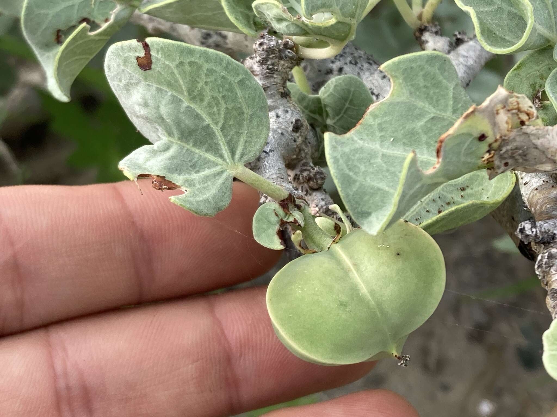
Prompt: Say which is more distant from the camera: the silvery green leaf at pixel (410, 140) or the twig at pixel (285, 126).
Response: The twig.

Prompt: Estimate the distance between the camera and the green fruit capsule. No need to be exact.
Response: 10 centimeters.

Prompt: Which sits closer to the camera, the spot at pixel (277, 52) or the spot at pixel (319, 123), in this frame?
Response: The spot at pixel (277, 52).

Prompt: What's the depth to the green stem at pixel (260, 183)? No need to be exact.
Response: 11 centimeters.

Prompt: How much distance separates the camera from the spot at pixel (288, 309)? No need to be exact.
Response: 10 centimeters.

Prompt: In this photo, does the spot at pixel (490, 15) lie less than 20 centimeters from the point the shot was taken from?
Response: Yes.

